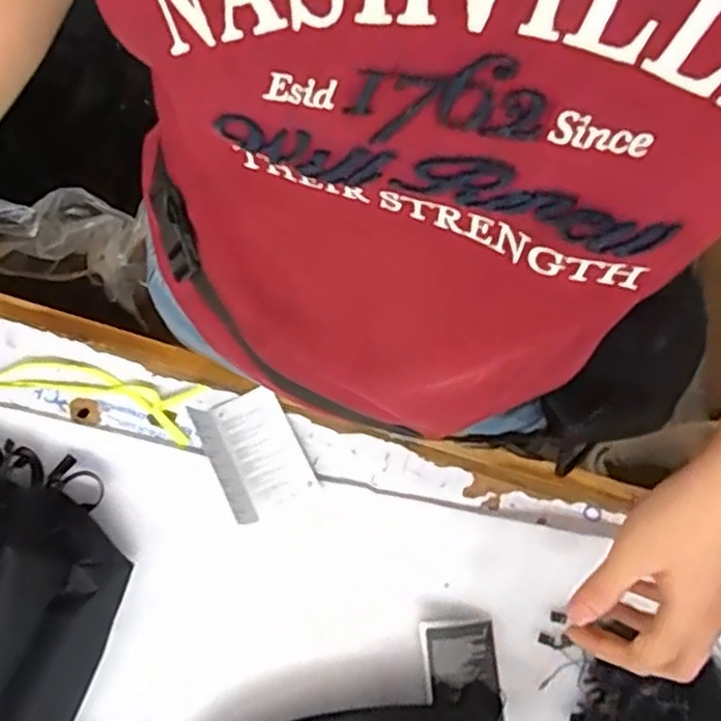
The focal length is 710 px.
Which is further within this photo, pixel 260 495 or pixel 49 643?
pixel 260 495

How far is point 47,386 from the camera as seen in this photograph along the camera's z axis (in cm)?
51.8

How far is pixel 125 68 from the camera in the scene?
1.122 meters

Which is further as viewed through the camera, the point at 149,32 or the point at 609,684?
the point at 609,684

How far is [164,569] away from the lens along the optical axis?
49.7cm

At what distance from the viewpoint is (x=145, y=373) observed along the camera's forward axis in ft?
1.732

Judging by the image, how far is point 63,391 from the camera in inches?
20.41

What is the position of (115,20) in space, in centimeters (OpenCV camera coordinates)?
(-8.2, -11.3, 22.0)

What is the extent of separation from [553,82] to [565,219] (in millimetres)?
53

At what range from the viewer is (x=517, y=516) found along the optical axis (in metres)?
0.547

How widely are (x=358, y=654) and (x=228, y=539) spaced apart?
0.122m

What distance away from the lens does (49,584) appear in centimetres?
43.9

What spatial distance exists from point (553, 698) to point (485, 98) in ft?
1.473

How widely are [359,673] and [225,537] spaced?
0.437ft

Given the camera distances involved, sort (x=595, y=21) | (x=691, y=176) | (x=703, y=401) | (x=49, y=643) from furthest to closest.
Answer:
(x=703, y=401)
(x=49, y=643)
(x=691, y=176)
(x=595, y=21)

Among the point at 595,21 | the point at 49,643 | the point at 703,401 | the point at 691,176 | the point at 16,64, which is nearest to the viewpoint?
the point at 595,21

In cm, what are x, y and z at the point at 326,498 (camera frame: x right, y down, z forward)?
(-2.8, 10.1, 52.4)

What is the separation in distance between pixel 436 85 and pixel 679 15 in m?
0.060

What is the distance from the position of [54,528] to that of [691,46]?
444 mm

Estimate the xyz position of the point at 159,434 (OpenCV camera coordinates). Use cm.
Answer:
(-15.7, 5.7, 52.5)

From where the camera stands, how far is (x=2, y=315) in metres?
0.527

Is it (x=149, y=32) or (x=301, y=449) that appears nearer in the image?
(x=149, y=32)

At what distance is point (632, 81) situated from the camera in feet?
0.637
